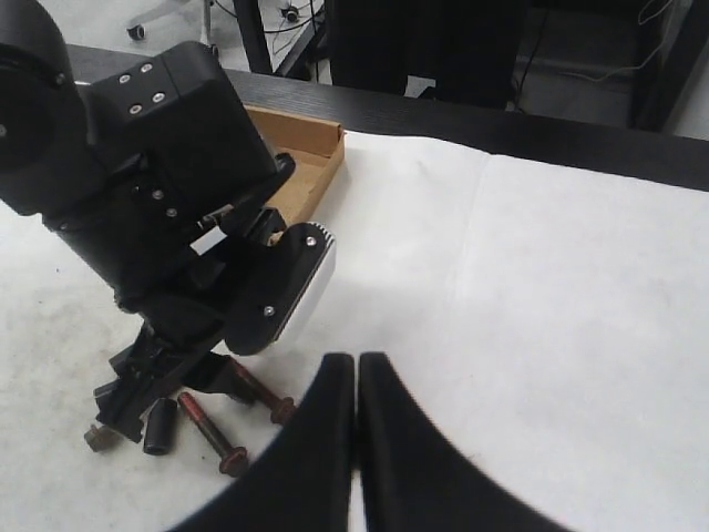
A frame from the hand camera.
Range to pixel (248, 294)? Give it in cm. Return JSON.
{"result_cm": 27.7}

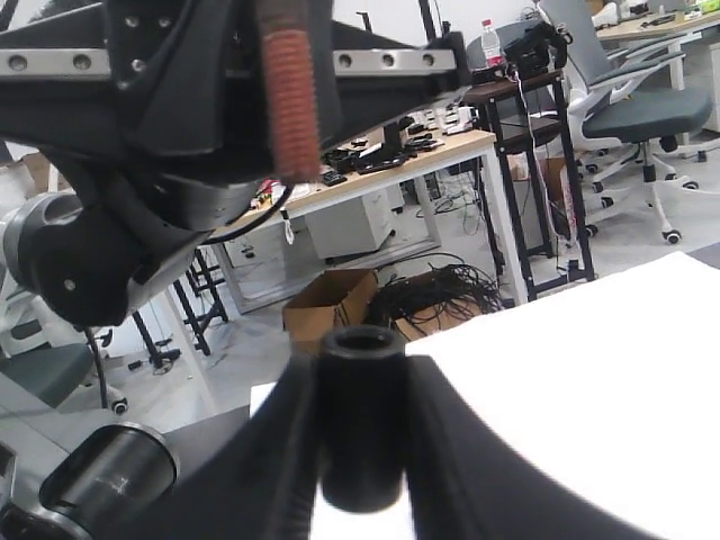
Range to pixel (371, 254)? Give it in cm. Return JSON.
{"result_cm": 320.0}

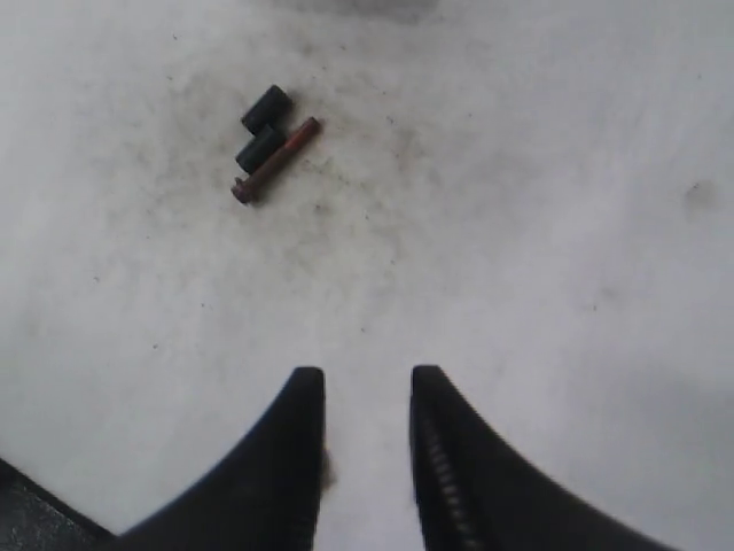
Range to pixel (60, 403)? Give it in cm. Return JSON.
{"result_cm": 42.3}

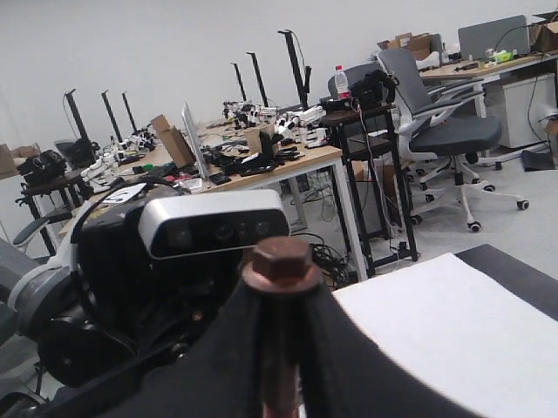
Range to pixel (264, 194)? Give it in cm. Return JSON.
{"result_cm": 22.8}

